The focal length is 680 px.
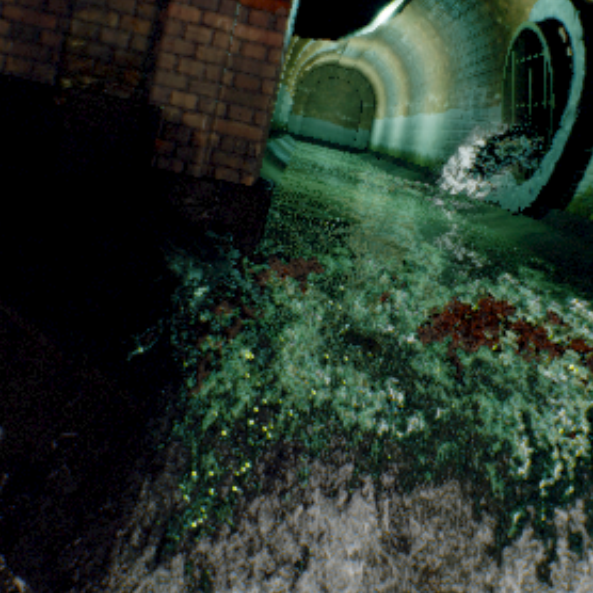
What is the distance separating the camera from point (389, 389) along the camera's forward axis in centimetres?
259

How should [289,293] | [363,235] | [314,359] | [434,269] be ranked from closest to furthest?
[314,359] < [289,293] < [434,269] < [363,235]

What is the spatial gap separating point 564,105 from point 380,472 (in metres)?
8.11

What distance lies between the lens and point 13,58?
3.86 metres

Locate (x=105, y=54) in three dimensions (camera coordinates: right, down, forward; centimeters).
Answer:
(-101, -132, 366)

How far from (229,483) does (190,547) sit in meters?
0.19

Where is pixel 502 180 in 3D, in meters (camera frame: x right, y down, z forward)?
(3.43, -1.95, 10.81)

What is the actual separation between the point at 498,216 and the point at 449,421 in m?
7.94

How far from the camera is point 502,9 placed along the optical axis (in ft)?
38.9

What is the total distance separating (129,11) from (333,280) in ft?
6.24

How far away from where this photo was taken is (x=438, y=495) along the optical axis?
258 cm

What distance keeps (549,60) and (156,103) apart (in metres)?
6.79

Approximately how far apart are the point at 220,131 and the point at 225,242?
65 cm

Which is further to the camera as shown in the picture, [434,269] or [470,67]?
[470,67]

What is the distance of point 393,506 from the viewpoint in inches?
74.7

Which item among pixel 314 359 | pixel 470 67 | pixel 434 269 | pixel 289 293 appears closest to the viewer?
pixel 314 359

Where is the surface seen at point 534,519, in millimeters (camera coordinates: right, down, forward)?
(888, 802, 2563)

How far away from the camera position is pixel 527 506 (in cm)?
262

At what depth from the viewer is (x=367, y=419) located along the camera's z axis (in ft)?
7.42

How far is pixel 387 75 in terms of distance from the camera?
2906 cm

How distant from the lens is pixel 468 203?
12.1 m

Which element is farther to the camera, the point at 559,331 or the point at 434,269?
the point at 434,269

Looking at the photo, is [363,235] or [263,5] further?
[363,235]
